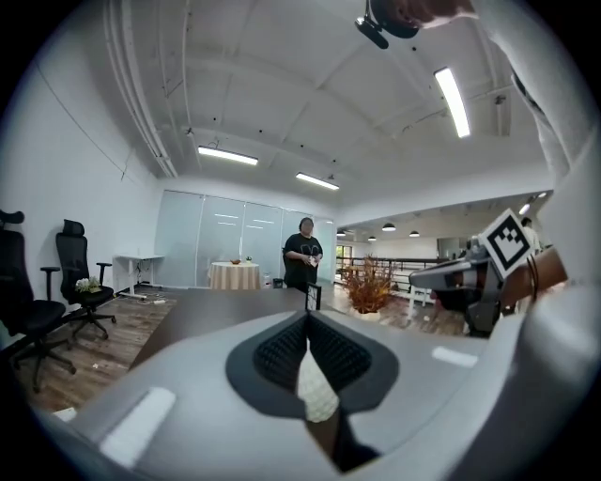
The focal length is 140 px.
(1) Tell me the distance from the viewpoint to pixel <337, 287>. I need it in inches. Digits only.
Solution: 161.1
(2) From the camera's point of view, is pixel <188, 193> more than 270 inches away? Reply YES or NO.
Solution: NO.
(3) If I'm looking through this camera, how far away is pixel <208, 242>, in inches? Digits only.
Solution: 120.4
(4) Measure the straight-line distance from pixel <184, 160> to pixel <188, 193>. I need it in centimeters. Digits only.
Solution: 95.8
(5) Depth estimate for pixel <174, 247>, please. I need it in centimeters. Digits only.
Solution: 263.5
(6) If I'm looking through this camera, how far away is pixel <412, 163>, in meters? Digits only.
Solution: 2.863
